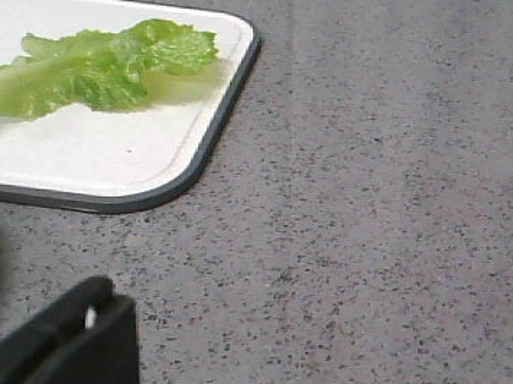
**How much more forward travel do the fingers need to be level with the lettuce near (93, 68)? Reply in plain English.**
For the fingertips to be even with the lettuce near (93, 68), the arm must advance 343 millimetres.

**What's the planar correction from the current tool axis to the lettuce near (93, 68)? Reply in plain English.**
The sideways and vertical offset from the gripper's axis to the lettuce near (93, 68) is 171 millimetres to the left and 54 millimetres down.

